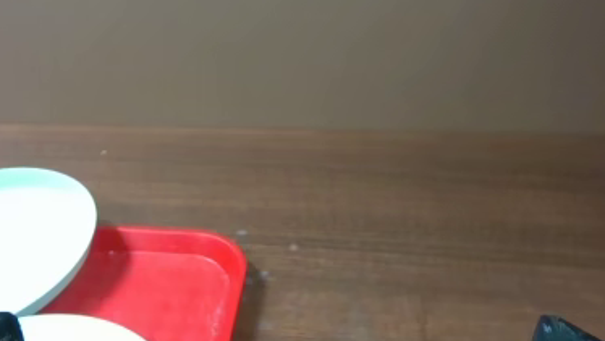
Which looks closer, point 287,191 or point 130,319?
point 130,319

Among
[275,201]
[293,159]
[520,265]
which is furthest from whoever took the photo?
[293,159]

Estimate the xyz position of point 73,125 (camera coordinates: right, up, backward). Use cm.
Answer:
(-28.5, 5.6, -63.7)

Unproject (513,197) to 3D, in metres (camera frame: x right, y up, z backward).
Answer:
(0.194, -0.025, -0.495)

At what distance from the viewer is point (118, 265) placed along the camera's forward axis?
0.399m

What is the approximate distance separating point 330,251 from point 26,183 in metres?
0.268

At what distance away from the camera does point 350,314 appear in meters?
0.361

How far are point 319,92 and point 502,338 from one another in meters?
0.339

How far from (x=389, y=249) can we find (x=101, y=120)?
39.7cm

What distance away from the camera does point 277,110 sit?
0.613 meters

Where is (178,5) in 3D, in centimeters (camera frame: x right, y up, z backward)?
(-13.4, 17.9, -55.5)

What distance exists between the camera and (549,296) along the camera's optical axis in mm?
379

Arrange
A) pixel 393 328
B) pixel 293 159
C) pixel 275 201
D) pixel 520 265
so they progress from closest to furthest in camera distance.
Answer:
1. pixel 393 328
2. pixel 520 265
3. pixel 275 201
4. pixel 293 159

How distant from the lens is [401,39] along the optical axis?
0.562 meters

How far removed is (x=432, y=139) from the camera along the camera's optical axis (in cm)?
60.4

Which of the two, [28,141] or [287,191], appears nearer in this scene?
[287,191]

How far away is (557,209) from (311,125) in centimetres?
27.3

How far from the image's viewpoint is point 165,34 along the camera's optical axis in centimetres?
57.3

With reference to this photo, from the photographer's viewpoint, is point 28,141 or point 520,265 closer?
point 520,265

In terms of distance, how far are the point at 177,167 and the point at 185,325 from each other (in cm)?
23.2

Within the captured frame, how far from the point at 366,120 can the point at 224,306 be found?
0.320 meters

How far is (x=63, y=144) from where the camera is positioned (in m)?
0.594

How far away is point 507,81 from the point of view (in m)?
0.581
